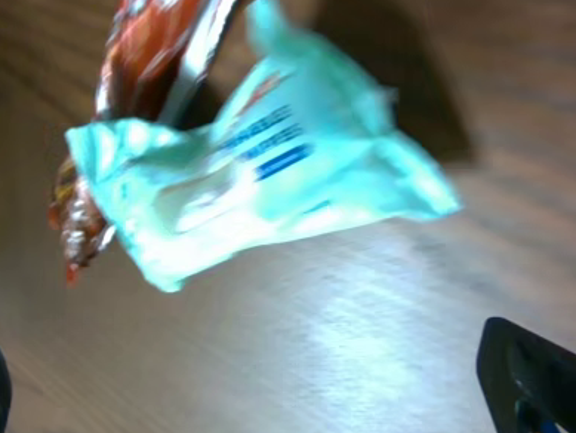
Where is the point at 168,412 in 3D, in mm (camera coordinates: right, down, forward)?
(-63, 103, 250)

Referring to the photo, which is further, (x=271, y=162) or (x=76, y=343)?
(x=76, y=343)

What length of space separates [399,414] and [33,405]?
249 mm

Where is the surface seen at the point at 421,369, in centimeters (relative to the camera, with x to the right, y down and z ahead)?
(4.7, 5.5, 18.3)

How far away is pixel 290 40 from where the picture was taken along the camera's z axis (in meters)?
0.14

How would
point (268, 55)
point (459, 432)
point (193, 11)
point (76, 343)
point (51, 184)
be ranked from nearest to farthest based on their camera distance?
1. point (268, 55)
2. point (193, 11)
3. point (459, 432)
4. point (51, 184)
5. point (76, 343)

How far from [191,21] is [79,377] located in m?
0.22

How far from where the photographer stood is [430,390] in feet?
0.60

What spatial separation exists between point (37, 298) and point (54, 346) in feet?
0.10

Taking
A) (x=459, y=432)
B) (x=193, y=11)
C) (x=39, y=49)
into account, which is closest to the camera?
(x=193, y=11)

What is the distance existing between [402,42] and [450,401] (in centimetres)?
12.5

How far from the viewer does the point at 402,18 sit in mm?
155

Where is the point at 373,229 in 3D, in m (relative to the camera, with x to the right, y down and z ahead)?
(0.030, 0.004, 0.176)

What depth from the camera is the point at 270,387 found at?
0.21 m

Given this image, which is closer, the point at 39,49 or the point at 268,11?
the point at 268,11

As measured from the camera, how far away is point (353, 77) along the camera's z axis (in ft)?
0.46

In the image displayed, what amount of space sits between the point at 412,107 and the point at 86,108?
15.2 centimetres

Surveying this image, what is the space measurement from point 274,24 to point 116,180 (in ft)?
0.27

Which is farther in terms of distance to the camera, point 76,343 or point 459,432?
point 76,343

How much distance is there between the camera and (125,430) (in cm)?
26.9

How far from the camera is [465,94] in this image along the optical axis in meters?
0.15

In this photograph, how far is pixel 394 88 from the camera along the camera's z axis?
0.16m

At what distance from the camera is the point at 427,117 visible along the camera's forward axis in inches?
6.26
